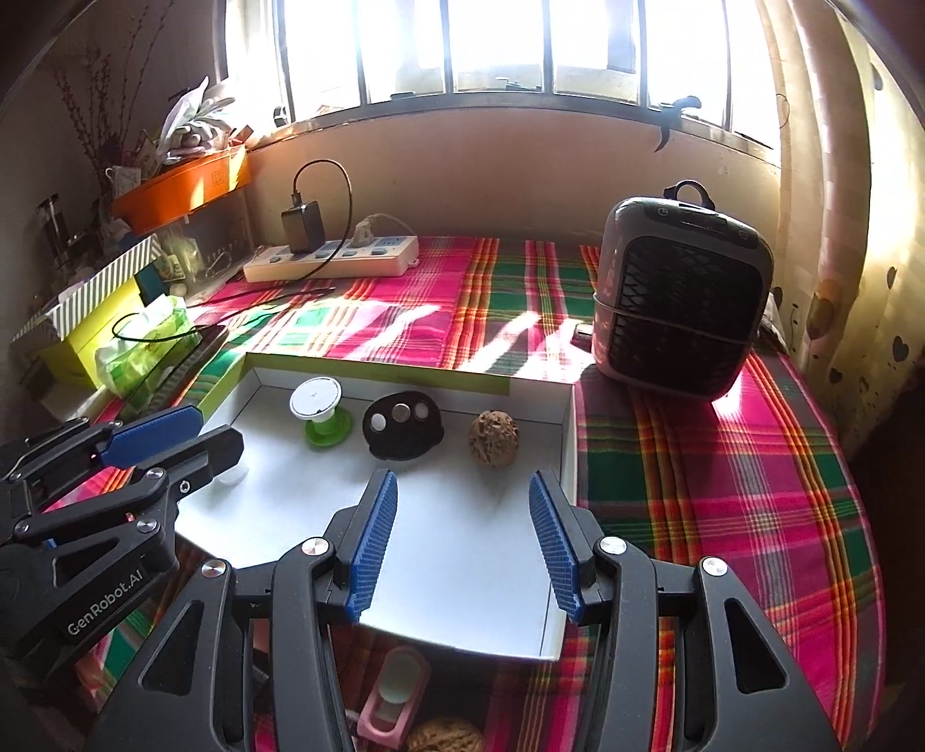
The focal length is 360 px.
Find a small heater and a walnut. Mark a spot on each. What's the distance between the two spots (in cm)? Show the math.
Small heater: pixel (682, 272), depth ≈ 16.8 cm
Walnut: pixel (492, 439), depth ≈ 18.3 cm
Gap in the image plane ≈ 14.5 cm
Depth gap = 18.3 - 16.8 = 1.5 cm
Straight-line distance = sqrt(gap in the image plane^2 + depth gap^2) = sqrt(14.5^2 + 1.5^2) = 14.6 cm
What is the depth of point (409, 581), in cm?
15.1
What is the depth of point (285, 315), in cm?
34.8
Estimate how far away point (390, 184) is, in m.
0.479
